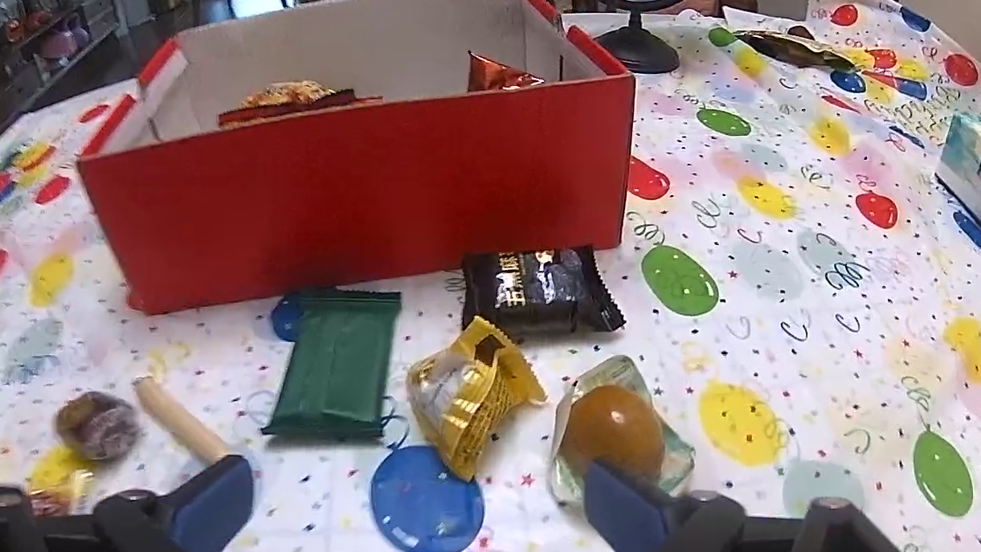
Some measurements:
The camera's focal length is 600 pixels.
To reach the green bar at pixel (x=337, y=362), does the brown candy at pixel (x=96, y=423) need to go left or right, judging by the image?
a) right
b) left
a) right
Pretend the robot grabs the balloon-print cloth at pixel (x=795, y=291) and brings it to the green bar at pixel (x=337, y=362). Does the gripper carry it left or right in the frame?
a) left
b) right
a) left
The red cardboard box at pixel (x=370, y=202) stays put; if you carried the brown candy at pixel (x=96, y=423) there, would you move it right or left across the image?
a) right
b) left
a) right
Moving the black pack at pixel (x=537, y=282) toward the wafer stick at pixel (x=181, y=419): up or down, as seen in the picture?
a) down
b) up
a) down
